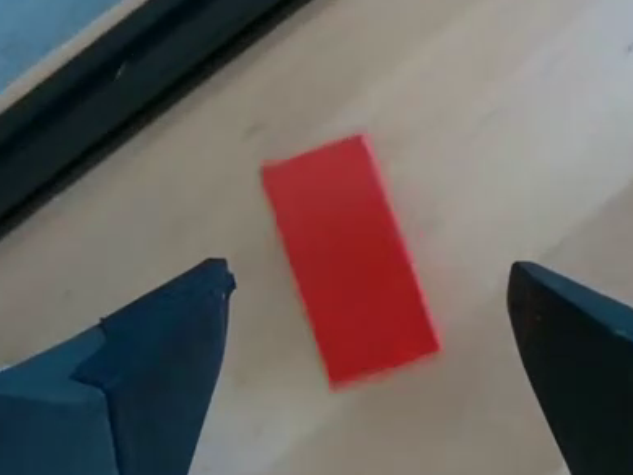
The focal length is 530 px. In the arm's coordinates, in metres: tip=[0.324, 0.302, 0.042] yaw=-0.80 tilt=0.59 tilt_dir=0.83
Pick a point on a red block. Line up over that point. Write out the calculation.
Red block: pixel (336, 218)
Where the gripper would land: (364, 296)
Error right in the image: about -0.007 m
Error up in the image: about 0.020 m
Image right, in the arm's axes = (cos(yaw), sin(yaw)) = (cos(-0.80), sin(-0.80)) = (0.697, -0.717)
Image up, in the arm's axes = (-sin(yaw), cos(yaw)) = (0.717, 0.697)
Move = error right * image right + error up * image up = -0.007 * (0.697, -0.717) + 0.020 * (0.717, 0.697) = (0.009, 0.019) m
Goal = tip + move = (0.324, 0.302) + (0.009, 0.019) = (0.333, 0.321) m
Distance to move = sqrt(0.009^2 + 0.019^2) = 0.021 m
Already lined up (within 0.02 m)? 0.021 >= 0.02, so no
